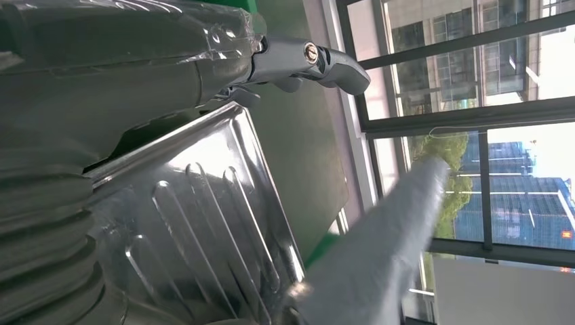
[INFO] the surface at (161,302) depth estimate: 26.7 centimeters
